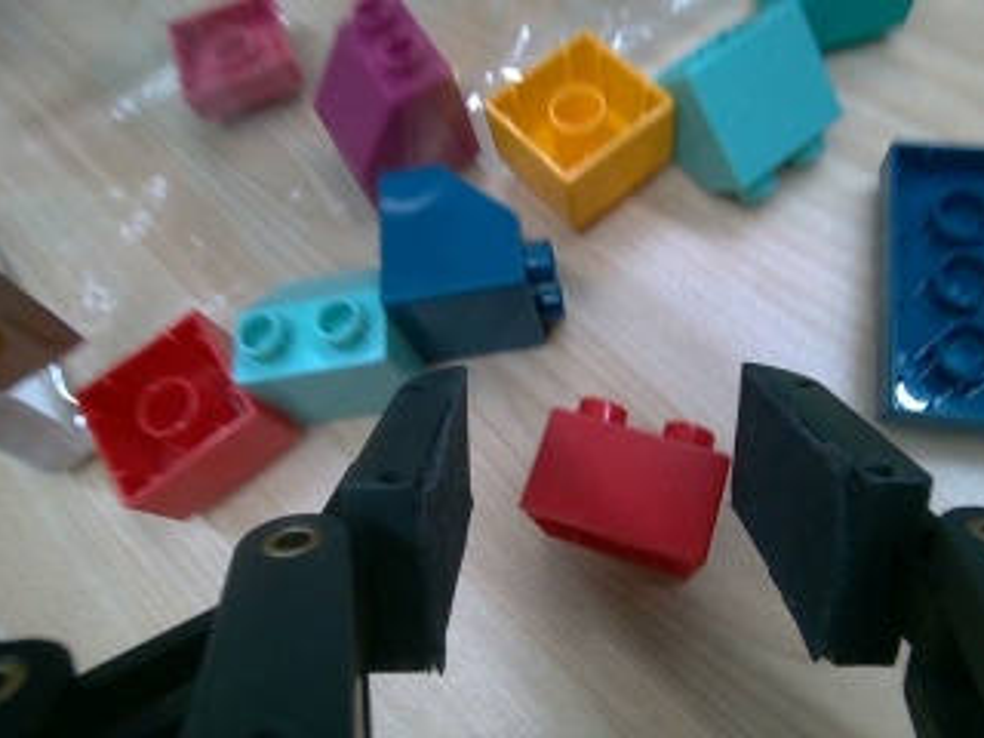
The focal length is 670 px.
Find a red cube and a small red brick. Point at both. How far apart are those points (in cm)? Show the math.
Red cube: at (173, 407), depth ≈ 14.3 cm
Small red brick: at (628, 487), depth ≈ 11.0 cm
Difference across the image ≈ 9.4 cm
Depth difference = 14.3 − 11.0 = 3.3 cm
Total distance = √(difference across the image² + depth difference²) = √(9.4² + 3.3²) = 10.0 cm
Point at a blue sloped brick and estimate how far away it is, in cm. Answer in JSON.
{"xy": [456, 278], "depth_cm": 13.0}
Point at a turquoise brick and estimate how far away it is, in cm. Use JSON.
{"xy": [318, 361], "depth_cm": 13.1}
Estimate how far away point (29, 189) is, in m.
0.196
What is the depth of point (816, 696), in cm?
12.3
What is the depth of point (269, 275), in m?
0.173
